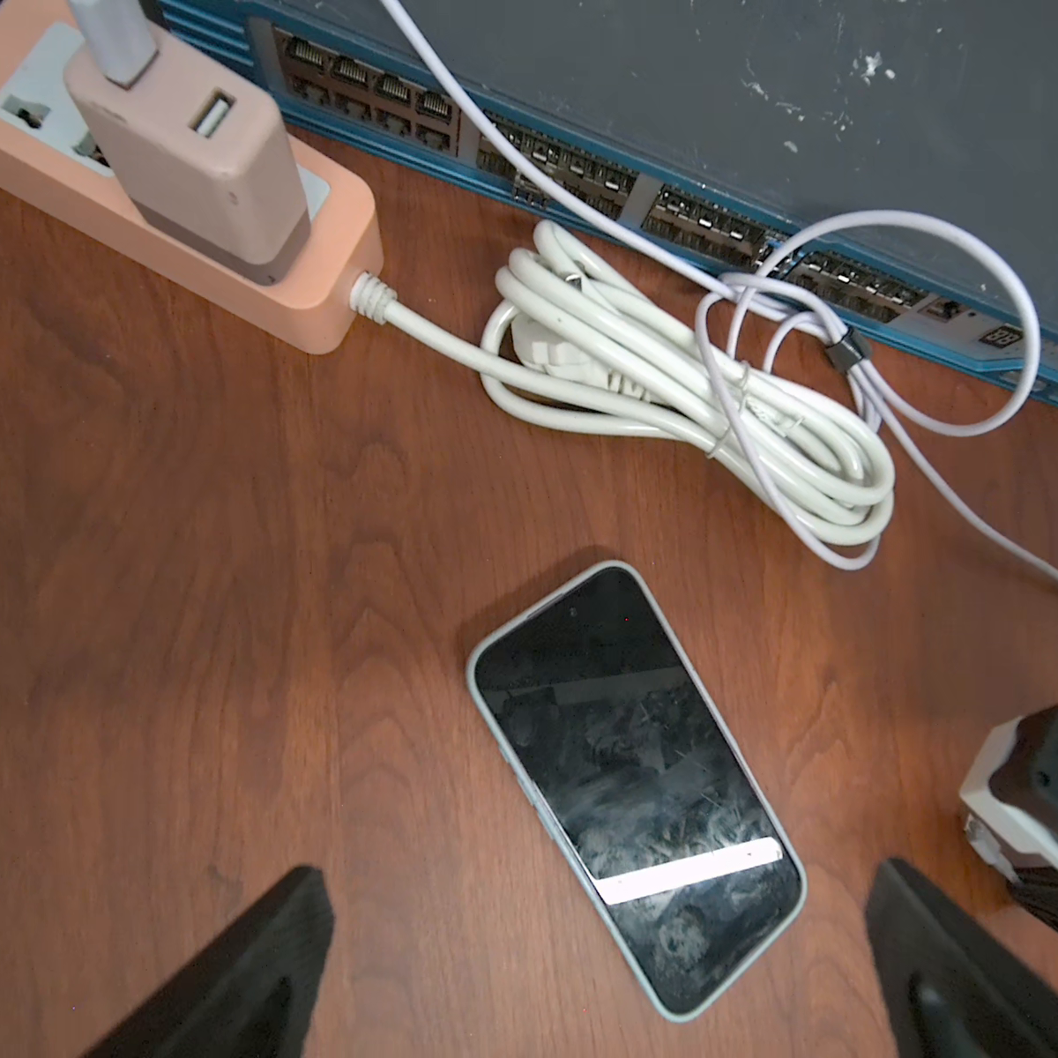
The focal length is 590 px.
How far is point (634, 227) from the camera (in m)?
0.24
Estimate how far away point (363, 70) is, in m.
0.19
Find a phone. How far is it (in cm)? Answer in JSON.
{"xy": [592, 696], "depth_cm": 21.5}
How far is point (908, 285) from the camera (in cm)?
24.6
